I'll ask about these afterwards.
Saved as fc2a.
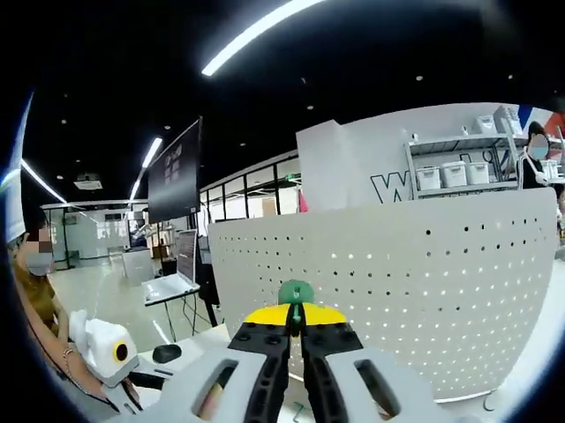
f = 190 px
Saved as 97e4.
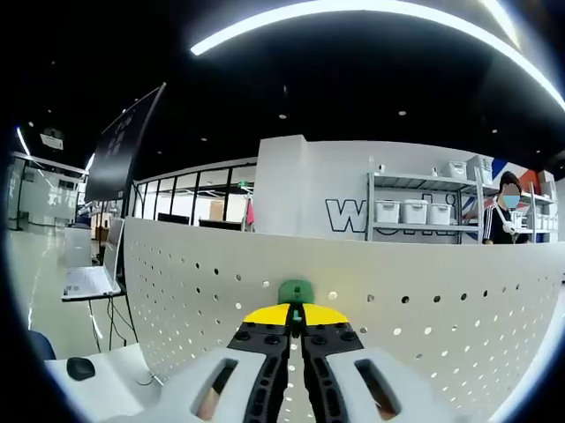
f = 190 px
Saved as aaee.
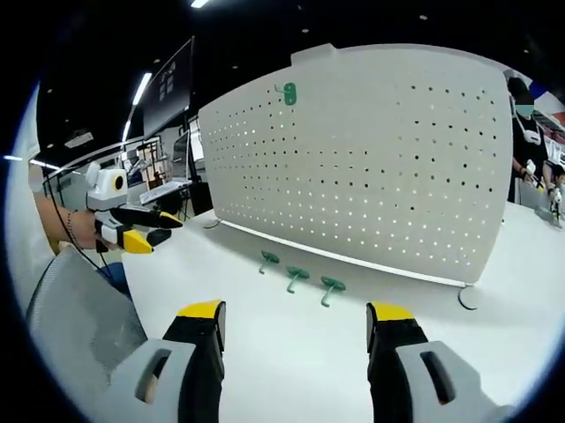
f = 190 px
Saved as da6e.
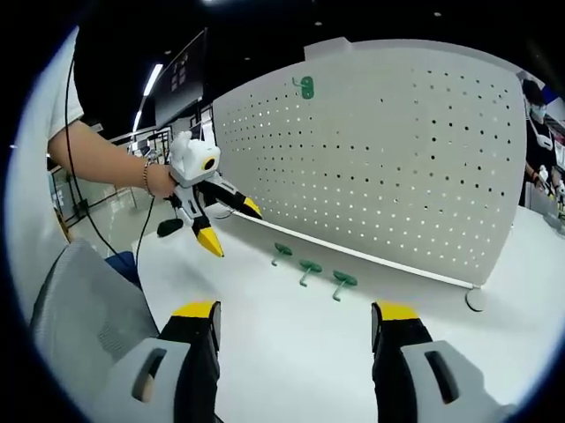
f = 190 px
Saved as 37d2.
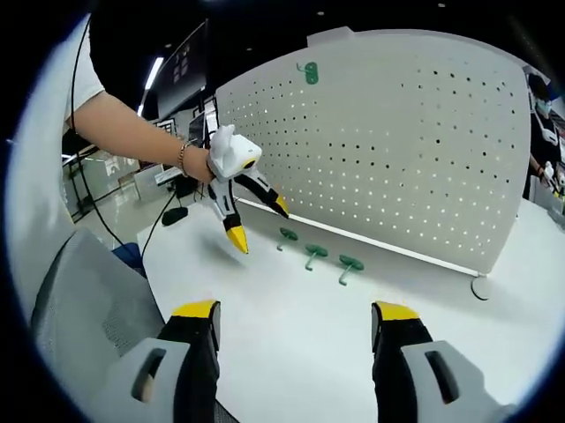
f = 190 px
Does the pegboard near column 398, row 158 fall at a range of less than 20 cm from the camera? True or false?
false
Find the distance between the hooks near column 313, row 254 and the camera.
32.2 cm
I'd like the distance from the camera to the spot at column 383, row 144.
24.6 cm
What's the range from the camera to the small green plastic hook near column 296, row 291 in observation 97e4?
12.0 cm
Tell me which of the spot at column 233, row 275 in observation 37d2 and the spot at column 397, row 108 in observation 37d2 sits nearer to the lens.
the spot at column 397, row 108 in observation 37d2
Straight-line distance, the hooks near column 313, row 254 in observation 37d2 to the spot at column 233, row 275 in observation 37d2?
14.5 cm
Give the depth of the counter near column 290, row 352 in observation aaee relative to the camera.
18.5 cm
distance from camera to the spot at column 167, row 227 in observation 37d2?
47.8 cm
